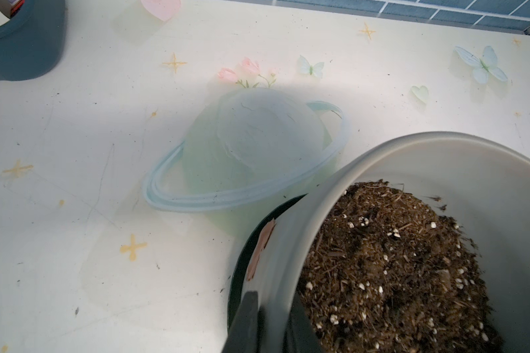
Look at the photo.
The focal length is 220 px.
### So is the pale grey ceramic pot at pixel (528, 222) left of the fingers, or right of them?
right

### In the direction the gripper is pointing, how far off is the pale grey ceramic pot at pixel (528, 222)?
4.3 centimeters

